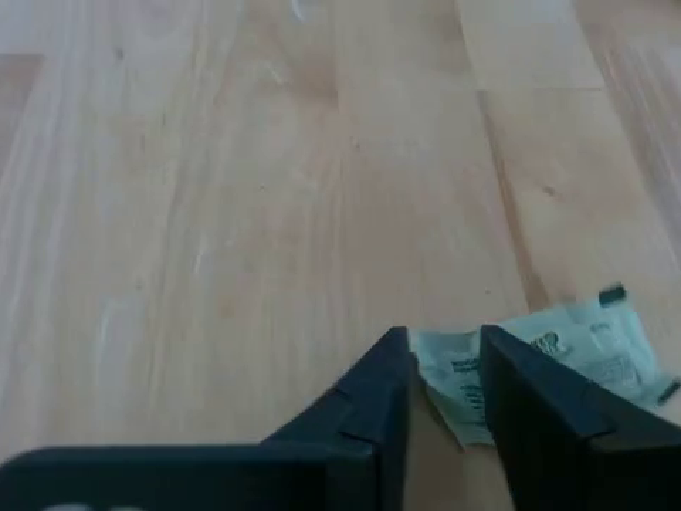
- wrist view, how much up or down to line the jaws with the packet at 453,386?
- 0.4 inches down
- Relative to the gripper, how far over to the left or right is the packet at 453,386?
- 0.1 inches to the right
